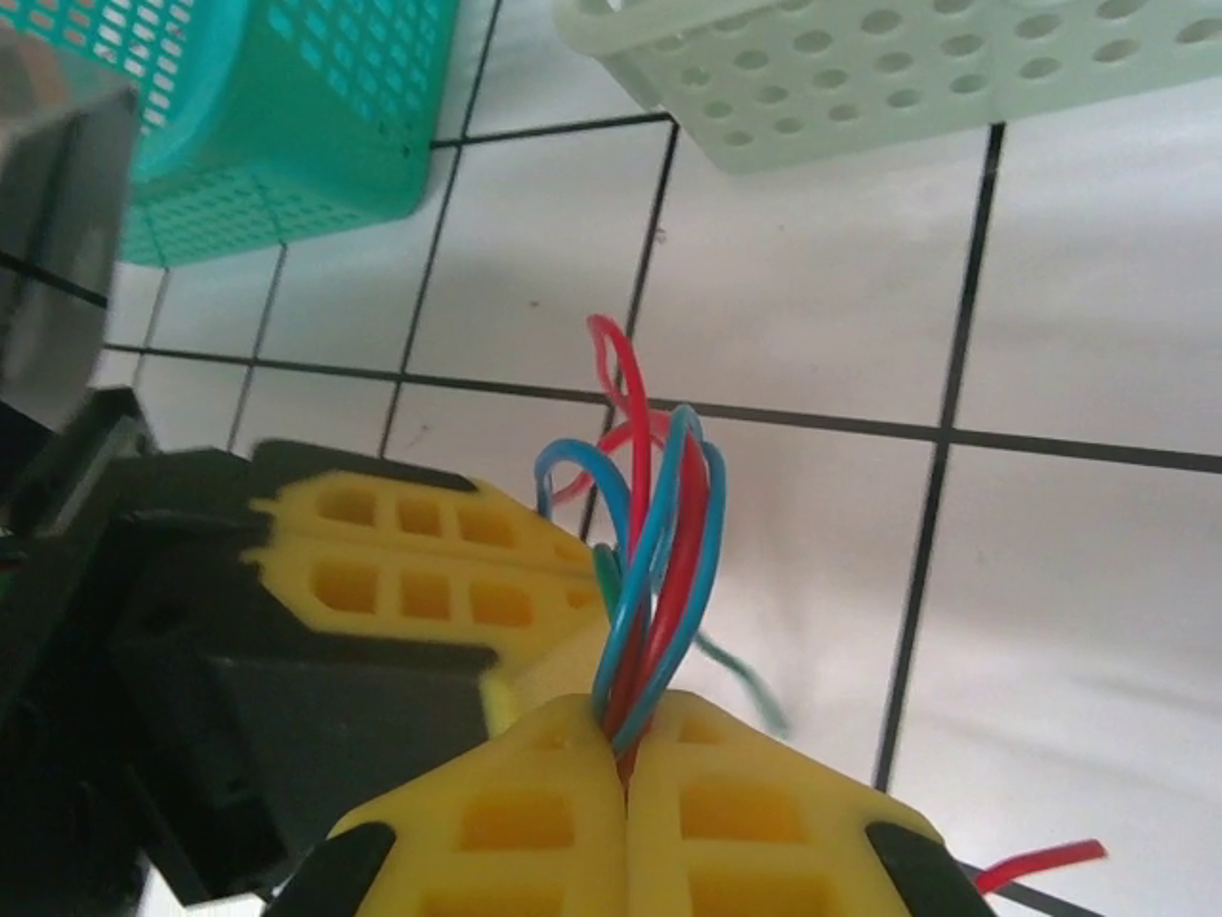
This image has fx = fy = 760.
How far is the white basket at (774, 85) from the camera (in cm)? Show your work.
Actual size ≈ 12.9 cm
Opposite edges: (623, 85), (1169, 85)
Size in pixels = 1169 - 623 = 546 px
Depth = focal length * actual size / size in pixels = 760 * 12.9 / 546 = 18.0 cm
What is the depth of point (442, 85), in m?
0.314
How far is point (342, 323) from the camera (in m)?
0.319
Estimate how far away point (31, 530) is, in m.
0.117
